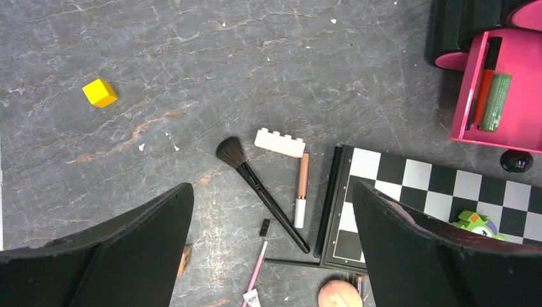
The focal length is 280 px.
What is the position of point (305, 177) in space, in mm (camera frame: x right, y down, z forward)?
(42, 32, 378)

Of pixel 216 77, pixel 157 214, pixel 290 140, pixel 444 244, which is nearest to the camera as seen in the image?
pixel 444 244

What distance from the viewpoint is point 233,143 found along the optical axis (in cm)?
36.8

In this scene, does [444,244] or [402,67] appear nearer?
[444,244]

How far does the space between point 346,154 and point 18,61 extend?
45.7cm

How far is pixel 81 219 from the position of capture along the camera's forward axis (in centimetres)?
36.9

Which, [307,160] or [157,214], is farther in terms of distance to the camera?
[307,160]

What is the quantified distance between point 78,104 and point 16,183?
13.1 centimetres

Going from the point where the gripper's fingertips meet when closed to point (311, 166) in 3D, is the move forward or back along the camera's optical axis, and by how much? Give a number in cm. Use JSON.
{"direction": "forward", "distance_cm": 24.1}

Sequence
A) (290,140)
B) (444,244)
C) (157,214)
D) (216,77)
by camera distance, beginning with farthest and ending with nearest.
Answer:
(216,77) > (290,140) > (157,214) > (444,244)

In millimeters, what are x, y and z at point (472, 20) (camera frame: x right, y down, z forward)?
(226, -153, 314)

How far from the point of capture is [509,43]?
0.333 meters

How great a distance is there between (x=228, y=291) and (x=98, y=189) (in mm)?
226

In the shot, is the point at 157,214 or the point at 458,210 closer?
the point at 157,214

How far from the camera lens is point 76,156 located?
37.2cm

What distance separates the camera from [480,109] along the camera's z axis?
33.5cm

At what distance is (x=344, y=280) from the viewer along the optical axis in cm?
38.6

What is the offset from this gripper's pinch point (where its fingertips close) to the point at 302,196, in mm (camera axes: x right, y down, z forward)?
(39, 39, 227)

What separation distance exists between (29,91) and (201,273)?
0.340 meters

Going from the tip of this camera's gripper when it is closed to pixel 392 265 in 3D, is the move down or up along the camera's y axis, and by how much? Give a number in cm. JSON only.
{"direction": "down", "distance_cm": 2.1}

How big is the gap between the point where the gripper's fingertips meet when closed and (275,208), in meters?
0.231

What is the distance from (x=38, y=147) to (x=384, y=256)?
45.1 cm

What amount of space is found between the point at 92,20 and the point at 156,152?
0.667 ft

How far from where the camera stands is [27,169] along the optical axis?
14.47 inches

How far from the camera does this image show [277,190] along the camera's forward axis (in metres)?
0.386

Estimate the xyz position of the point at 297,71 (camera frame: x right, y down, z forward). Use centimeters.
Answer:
(3.2, -11.8, 39.4)

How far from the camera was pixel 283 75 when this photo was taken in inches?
15.44
